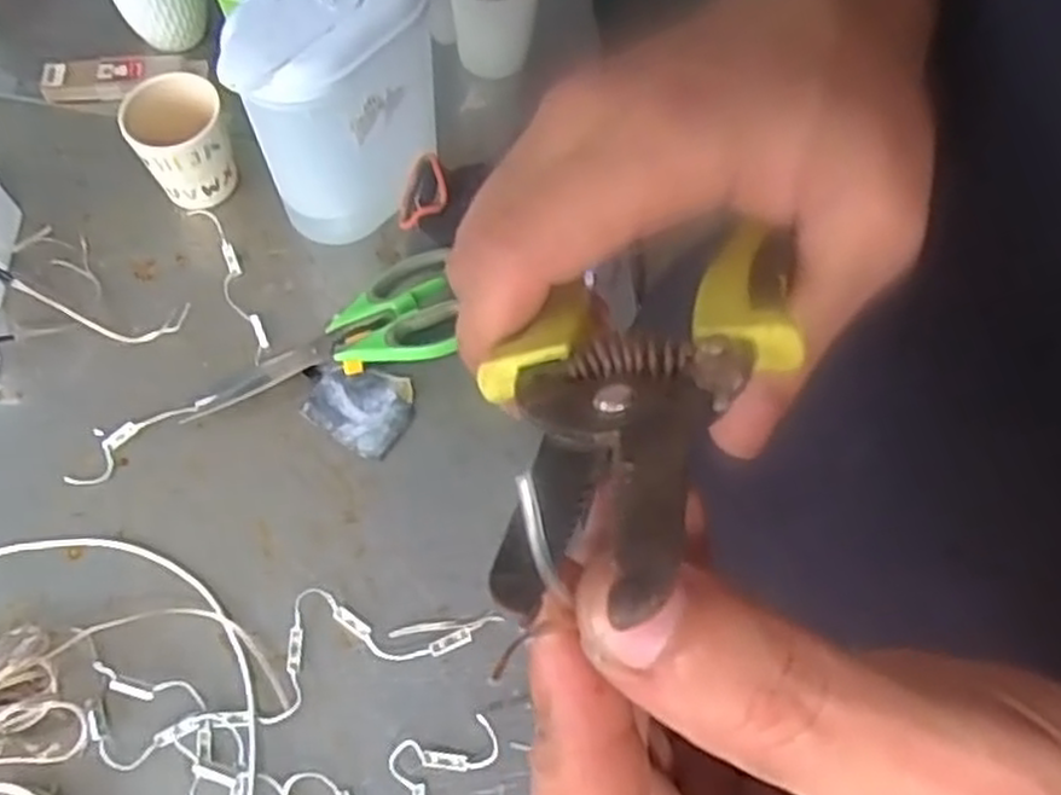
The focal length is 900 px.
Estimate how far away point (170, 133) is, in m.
0.667
